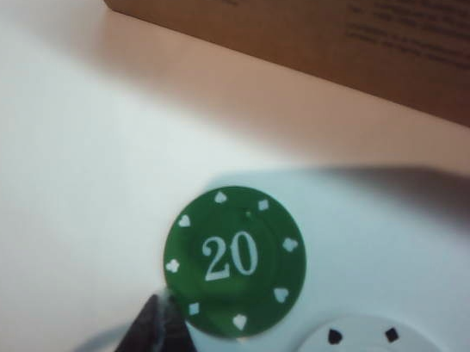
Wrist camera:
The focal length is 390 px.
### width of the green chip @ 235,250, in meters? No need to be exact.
Maybe 0.04 meters.

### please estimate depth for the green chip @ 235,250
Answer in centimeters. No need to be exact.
Its depth is about 11 centimeters.

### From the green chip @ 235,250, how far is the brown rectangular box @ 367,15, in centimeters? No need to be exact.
About 7 centimeters, straight-line.

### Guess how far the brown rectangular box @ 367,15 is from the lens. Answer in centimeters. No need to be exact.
I'd say 8 centimeters.

